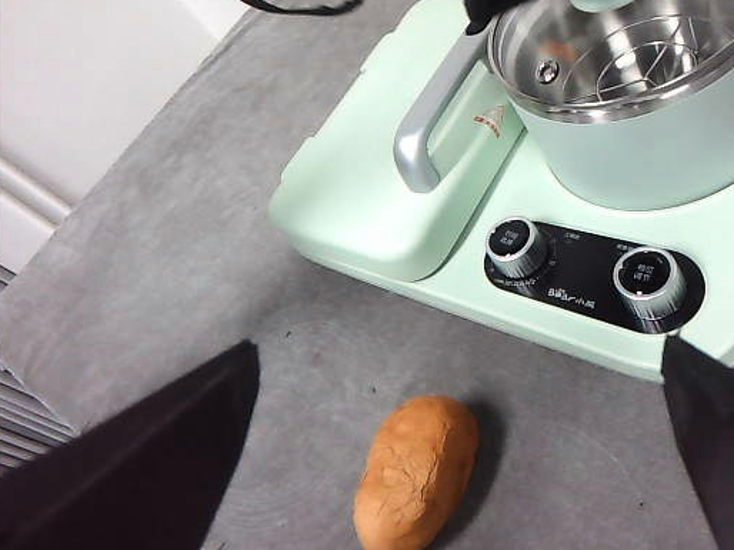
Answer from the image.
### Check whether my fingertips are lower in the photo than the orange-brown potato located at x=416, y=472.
no

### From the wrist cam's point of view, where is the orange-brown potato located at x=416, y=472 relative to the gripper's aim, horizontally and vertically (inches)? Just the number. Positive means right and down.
(-1.0, 7.6)

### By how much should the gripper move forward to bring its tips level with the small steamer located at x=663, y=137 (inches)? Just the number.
8.3

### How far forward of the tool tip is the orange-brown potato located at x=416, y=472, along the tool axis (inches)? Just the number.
6.9

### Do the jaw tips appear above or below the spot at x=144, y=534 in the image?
above

